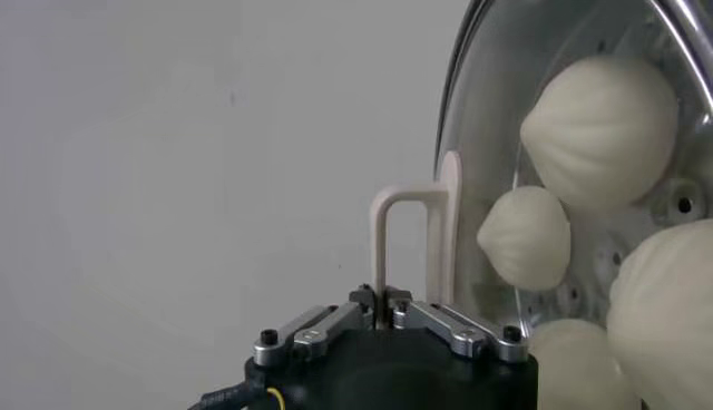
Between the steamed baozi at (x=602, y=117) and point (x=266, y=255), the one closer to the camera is the steamed baozi at (x=602, y=117).
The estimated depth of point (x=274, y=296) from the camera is 50.8 centimetres.
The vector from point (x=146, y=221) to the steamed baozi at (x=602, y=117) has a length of 52.4 centimetres.
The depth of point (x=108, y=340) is 52.1 centimetres.
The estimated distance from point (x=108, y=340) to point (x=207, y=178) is 28.1 centimetres.
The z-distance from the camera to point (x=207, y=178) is 48.6 centimetres.
